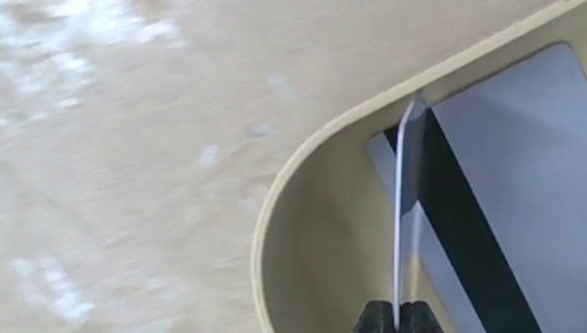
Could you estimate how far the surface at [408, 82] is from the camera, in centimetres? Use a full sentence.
The distance between the lens and the surface at [408, 82] is 17.3 centimetres.
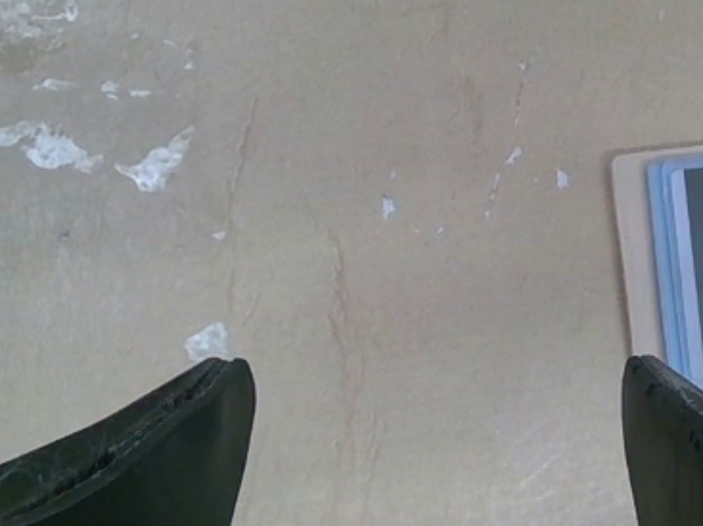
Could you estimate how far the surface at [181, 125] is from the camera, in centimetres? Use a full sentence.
The distance between the lens and the surface at [181, 125] is 31.8 centimetres.
